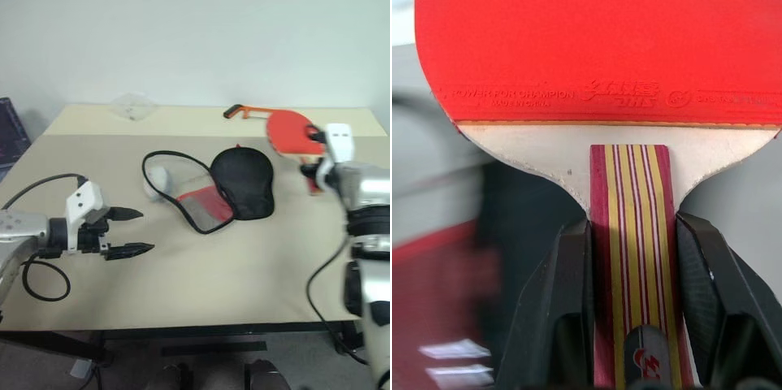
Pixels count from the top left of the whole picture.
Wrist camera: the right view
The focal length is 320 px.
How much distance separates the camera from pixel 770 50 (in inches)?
4.24

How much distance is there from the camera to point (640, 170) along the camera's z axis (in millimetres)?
95

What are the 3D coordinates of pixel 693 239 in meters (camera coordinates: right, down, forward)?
(0.025, 0.010, 0.074)

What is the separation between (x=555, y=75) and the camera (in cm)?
10.5

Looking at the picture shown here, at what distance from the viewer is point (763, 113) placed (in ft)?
0.351

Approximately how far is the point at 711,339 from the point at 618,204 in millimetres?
40

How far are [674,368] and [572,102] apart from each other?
8.2cm

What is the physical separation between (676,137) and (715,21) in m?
0.043

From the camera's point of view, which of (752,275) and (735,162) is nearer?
(752,275)

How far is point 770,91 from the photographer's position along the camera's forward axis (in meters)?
0.107

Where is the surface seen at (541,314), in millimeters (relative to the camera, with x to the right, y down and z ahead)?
(-9, 23, 61)

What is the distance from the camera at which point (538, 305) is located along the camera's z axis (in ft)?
0.207

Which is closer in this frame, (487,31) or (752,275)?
(752,275)

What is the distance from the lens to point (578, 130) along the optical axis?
10.4 cm

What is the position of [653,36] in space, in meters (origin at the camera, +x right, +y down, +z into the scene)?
(0.022, -0.054, 0.106)

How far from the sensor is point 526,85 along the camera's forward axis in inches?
4.13

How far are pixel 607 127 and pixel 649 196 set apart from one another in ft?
0.095

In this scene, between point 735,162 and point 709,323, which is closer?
point 709,323

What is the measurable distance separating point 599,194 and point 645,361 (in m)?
0.044

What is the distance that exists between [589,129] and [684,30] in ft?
0.155

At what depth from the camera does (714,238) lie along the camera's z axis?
2.86 inches
